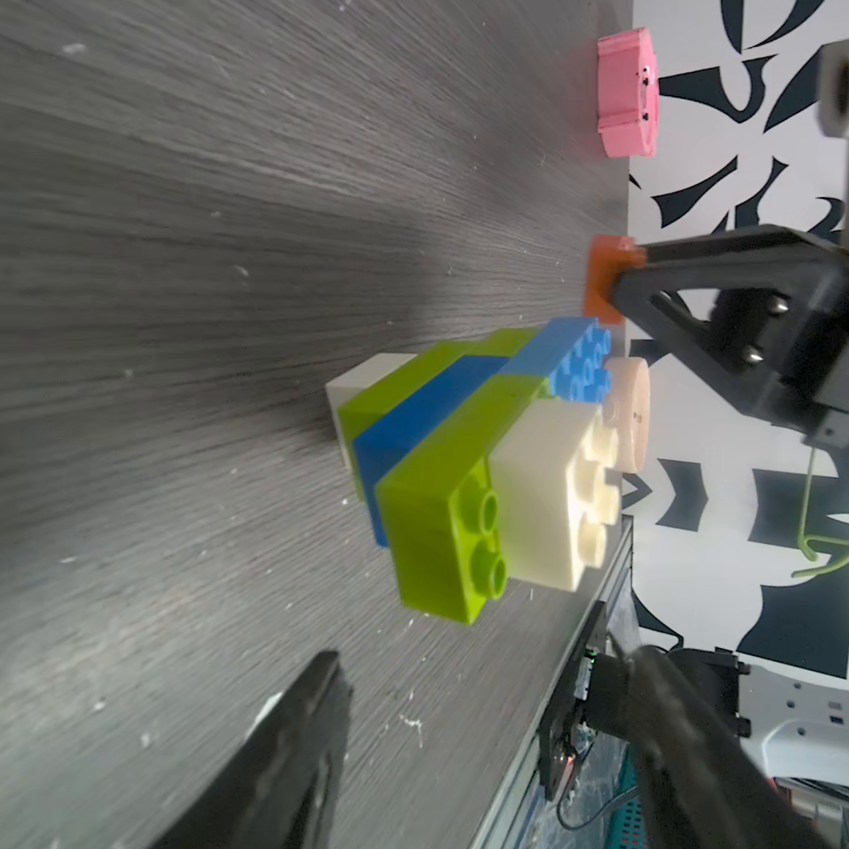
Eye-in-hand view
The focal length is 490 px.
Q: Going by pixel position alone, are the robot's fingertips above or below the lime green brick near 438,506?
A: below
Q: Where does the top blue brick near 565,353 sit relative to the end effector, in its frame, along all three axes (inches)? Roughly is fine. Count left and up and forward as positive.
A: -1, 1, 3
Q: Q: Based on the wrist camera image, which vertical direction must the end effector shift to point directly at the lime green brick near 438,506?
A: up
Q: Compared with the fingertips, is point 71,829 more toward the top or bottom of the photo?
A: bottom
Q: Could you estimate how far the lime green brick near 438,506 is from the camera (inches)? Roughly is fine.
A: 4
